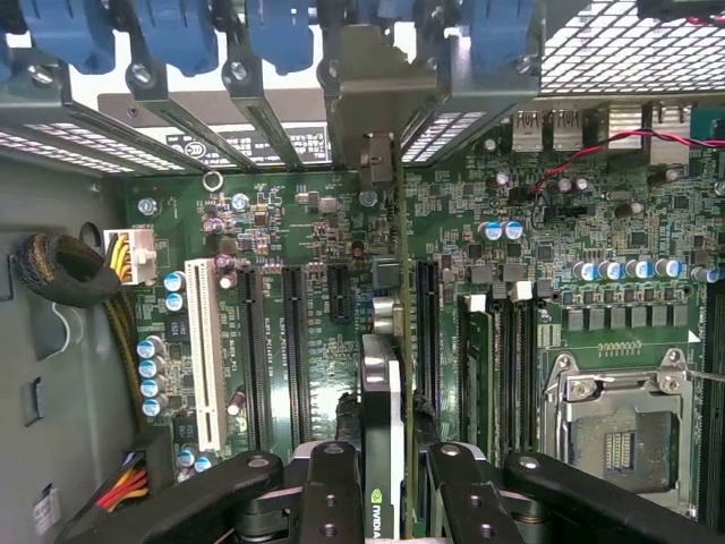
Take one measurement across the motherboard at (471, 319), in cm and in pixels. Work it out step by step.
True size ≈ 27.5 cm
Endpoints: (136, 301), (705, 333)
Size in the image = √((705 - 136)² + (333 - 301)²) = 570 px
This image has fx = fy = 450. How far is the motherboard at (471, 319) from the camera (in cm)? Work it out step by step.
Distance from the camera = focal length · true size / size in the image = 450 · 27.5 / 570 = 21.7 cm
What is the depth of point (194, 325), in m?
0.20
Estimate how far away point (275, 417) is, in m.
0.21
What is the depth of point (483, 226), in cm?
20.8
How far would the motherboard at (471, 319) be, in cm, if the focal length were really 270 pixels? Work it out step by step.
Distance from the camera = focal length · true size / size in the image = 270 · 27.5 / 570 = 13.0 cm
